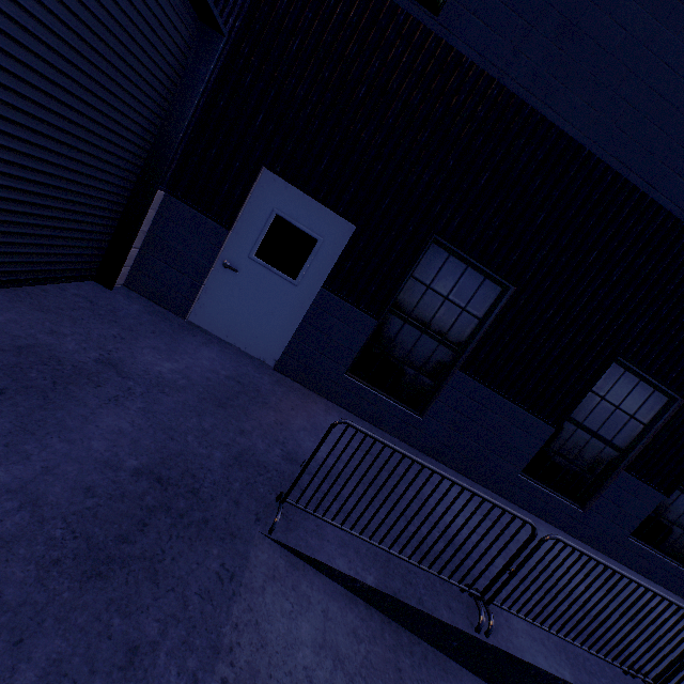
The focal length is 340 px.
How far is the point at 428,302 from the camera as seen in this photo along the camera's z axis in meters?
5.30

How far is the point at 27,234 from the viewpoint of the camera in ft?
10.9

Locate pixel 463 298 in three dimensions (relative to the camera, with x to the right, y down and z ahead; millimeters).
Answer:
(1876, -669, 5289)

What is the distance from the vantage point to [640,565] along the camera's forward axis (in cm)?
634

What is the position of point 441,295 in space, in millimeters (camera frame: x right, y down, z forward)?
(1541, -717, 5273)

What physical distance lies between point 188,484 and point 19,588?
1050 millimetres

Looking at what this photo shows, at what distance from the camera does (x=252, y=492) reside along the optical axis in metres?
2.82

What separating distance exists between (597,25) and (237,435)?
21.7 ft

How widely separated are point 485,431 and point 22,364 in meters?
5.86

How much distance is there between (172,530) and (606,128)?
21.8ft

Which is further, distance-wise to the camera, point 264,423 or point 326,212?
point 326,212

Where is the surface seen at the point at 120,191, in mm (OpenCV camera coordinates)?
(-2718, -1840, 4191)

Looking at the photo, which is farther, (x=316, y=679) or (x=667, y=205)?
(x=667, y=205)

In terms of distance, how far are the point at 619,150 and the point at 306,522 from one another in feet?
20.0

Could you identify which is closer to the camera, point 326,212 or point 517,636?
point 517,636

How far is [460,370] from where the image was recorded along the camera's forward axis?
5.35 m

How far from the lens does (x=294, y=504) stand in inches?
106

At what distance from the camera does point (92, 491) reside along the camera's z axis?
2.09m

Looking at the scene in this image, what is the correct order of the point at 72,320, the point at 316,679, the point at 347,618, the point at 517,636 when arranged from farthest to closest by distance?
the point at 72,320, the point at 517,636, the point at 347,618, the point at 316,679

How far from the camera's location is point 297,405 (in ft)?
15.5

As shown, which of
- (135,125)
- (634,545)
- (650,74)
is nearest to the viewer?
(135,125)

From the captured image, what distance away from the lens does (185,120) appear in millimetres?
4203

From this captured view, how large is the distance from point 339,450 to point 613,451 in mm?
5086
